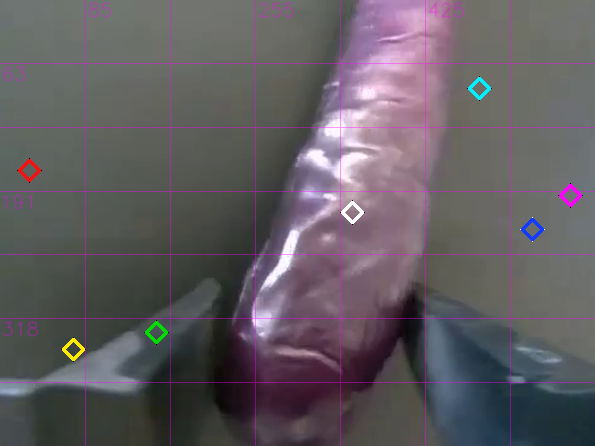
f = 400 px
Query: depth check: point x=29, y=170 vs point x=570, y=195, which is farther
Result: point x=570, y=195
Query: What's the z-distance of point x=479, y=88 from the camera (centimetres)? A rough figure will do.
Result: about 14 cm
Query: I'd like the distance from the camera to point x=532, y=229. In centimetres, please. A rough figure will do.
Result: about 14 cm
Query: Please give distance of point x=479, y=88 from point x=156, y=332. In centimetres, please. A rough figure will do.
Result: about 13 cm
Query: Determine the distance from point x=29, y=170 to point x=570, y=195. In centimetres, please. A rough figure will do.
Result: about 18 cm
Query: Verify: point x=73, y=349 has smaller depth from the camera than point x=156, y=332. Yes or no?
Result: no
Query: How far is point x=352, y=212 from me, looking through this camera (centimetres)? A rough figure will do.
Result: about 9 cm
